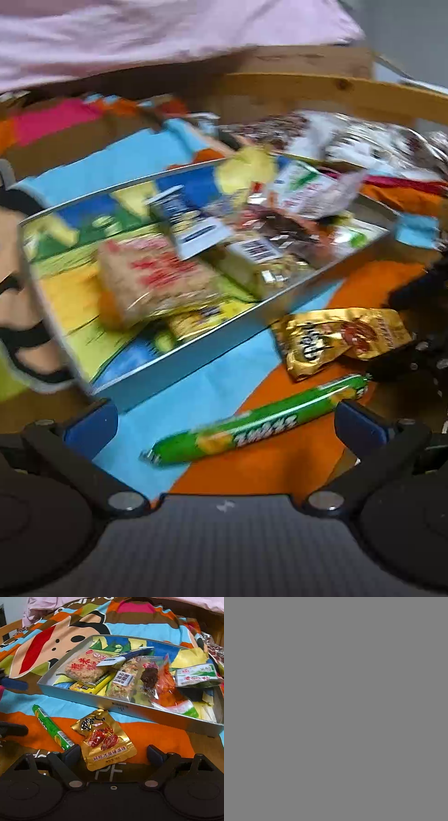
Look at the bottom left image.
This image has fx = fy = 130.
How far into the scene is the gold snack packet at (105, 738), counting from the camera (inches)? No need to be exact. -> 6in
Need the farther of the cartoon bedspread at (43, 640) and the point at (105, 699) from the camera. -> the cartoon bedspread at (43, 640)
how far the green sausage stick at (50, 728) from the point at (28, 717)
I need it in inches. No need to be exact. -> 3in
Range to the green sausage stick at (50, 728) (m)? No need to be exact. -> 0.17m
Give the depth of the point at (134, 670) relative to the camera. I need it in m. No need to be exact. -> 0.22m
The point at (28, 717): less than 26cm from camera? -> yes
